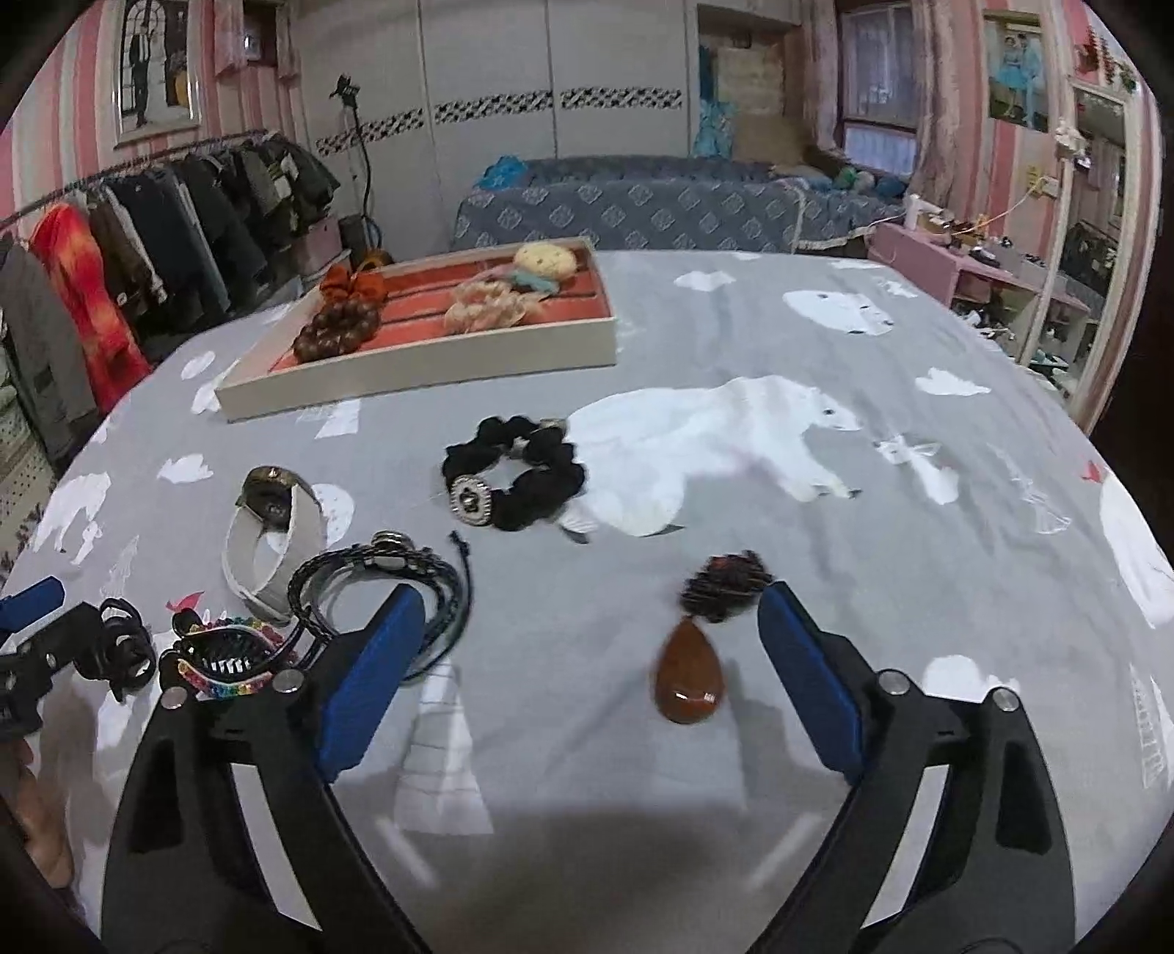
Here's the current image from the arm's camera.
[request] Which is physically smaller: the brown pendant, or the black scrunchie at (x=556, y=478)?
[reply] brown pendant
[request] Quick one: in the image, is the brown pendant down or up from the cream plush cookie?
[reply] down
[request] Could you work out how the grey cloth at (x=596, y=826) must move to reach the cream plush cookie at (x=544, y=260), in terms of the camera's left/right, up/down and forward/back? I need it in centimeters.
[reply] left 4.4, up 30.8, forward 29.5
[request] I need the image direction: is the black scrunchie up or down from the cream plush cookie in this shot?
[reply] down
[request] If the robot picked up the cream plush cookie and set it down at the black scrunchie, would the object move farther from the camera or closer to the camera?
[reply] closer
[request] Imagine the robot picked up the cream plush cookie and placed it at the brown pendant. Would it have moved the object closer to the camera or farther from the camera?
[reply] closer
